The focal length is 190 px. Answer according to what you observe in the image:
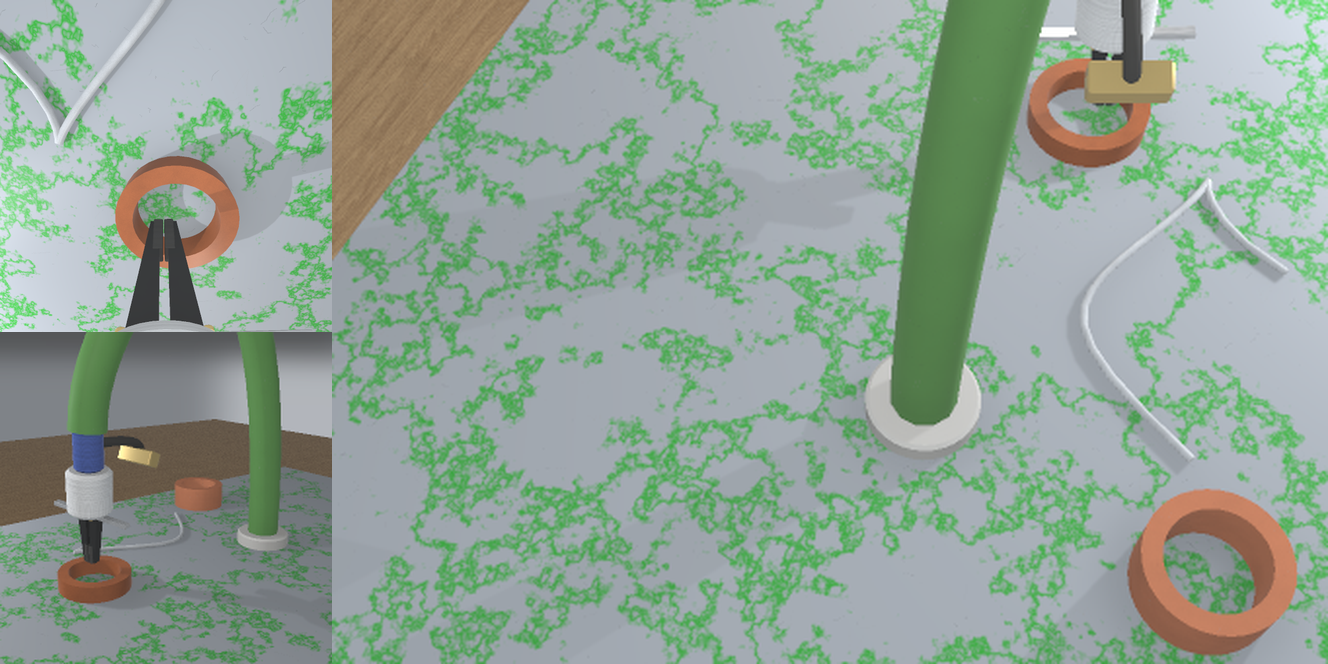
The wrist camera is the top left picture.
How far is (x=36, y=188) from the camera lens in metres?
0.188

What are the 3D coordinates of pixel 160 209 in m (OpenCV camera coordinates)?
(-0.005, 0.043, 0.188)

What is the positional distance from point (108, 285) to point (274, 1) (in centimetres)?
31.0

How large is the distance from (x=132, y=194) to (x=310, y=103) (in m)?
0.157

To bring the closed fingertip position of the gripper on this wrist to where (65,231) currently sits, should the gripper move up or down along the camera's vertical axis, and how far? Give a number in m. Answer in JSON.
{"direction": "down", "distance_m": 0.023}

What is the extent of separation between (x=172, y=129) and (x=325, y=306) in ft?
0.895

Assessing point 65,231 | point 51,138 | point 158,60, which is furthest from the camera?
point 65,231

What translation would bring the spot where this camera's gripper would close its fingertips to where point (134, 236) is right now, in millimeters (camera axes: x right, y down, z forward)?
(-27, 16, 19)

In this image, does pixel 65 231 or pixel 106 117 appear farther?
pixel 65 231

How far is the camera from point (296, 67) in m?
0.138

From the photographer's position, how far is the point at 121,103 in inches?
6.07

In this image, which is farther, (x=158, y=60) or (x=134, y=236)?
(x=134, y=236)

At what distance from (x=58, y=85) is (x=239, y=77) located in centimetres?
14.2

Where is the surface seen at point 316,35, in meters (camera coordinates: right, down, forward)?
(0.104, -0.090, 0.131)

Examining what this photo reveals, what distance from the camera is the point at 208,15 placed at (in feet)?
0.428

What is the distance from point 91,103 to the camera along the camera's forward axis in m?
0.156

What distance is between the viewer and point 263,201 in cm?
17.8

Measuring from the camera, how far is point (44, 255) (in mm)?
220

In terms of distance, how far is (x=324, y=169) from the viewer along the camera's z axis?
164 millimetres

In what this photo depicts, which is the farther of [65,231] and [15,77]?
[65,231]

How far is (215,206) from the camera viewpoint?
0.183 metres

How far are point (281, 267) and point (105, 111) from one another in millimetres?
238

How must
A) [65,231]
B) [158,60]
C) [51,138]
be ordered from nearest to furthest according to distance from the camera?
[158,60]
[51,138]
[65,231]

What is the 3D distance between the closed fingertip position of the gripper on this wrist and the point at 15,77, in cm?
16.8

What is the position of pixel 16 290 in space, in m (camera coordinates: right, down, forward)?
(-0.193, 0.160, 0.244)

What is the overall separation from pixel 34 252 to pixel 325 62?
0.329 m
